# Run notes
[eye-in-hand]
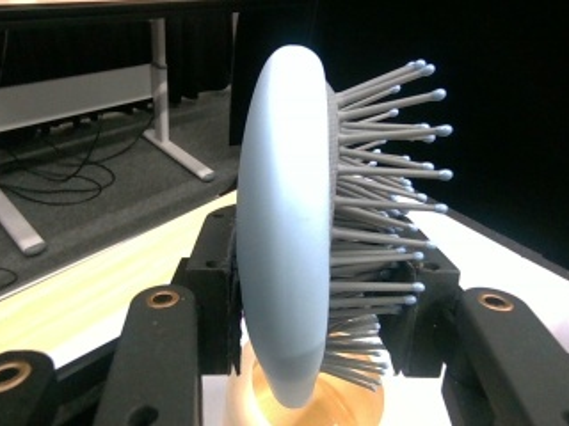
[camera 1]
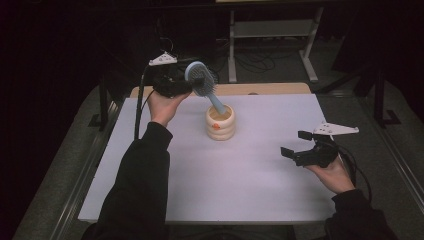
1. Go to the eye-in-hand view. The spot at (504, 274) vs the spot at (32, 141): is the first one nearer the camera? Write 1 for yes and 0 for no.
1
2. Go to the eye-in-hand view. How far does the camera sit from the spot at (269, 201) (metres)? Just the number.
0.06
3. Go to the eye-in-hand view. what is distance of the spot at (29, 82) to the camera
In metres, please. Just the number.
1.44
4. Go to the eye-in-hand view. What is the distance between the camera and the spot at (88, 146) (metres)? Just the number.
1.75
